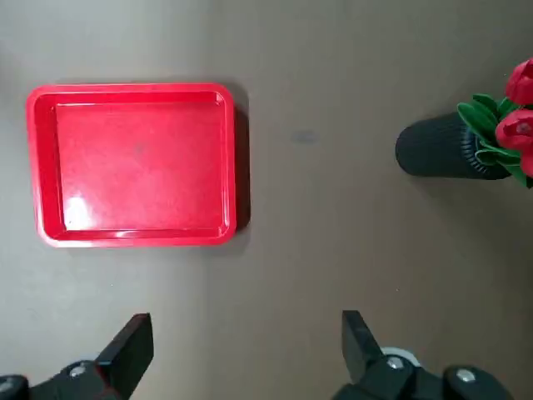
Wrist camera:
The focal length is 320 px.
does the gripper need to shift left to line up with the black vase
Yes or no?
No

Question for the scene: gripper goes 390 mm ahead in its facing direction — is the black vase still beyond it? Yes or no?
No

